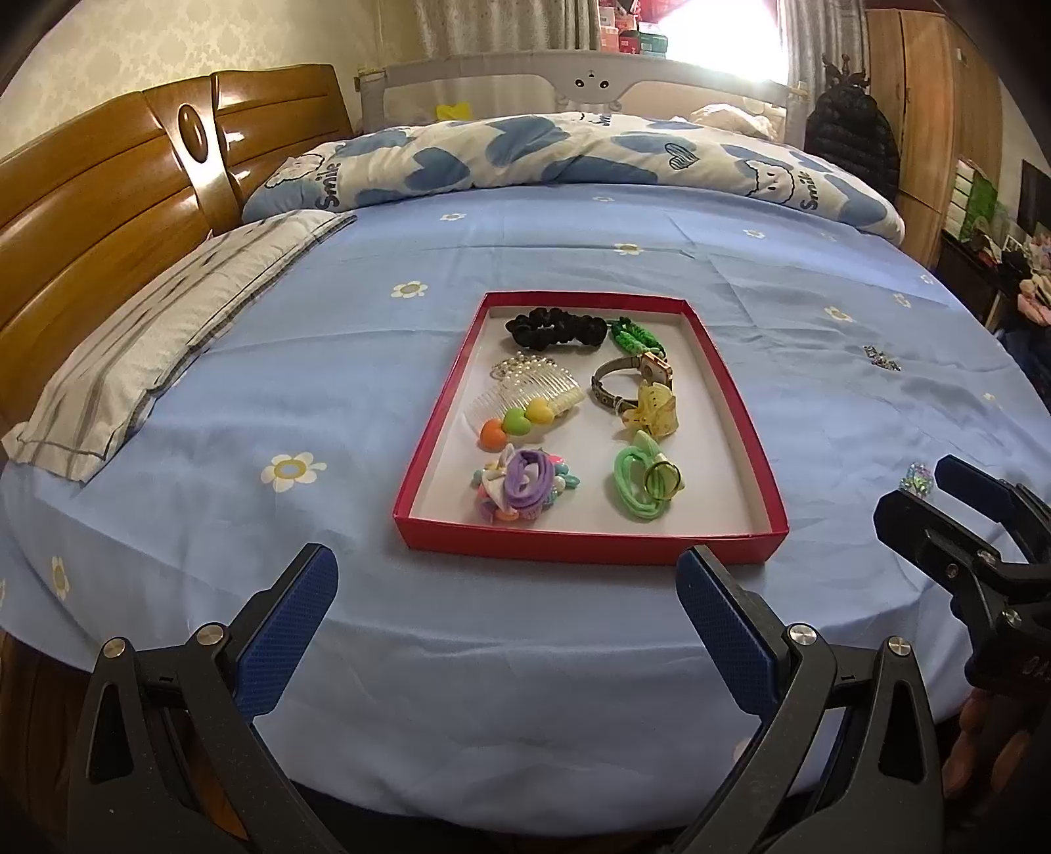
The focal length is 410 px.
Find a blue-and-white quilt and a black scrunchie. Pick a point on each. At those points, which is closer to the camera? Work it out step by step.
Blue-and-white quilt: pixel (392, 164), depth ≈ 78.6 cm
Black scrunchie: pixel (545, 327), depth ≈ 37.7 cm
Comparison: 37.7 < 78.6
Closer to the camera: black scrunchie
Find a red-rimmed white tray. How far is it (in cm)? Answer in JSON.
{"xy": [728, 508], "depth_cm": 22.2}
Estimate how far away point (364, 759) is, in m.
0.14
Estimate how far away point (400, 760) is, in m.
0.14
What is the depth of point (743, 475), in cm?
23.4
